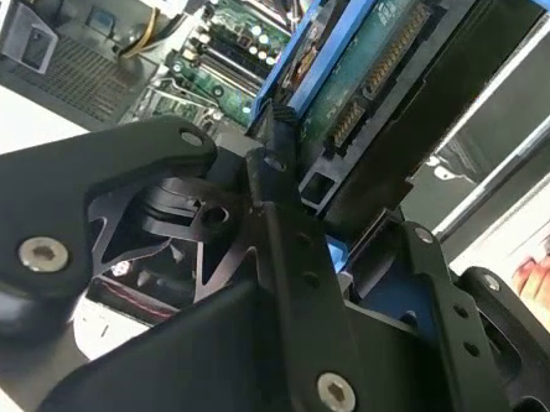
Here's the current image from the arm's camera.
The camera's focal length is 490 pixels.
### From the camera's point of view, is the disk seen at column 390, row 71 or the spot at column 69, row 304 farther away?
The disk seen at column 390, row 71 lies farther out.

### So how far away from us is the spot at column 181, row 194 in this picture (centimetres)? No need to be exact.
I'd say 11 centimetres.

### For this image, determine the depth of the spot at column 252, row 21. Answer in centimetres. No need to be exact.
Somewhere near 42 centimetres.

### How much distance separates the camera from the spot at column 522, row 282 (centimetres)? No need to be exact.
I'd say 57 centimetres.

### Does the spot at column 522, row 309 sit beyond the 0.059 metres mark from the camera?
Yes

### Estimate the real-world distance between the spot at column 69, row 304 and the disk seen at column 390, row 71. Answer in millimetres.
It comes to 82 millimetres.

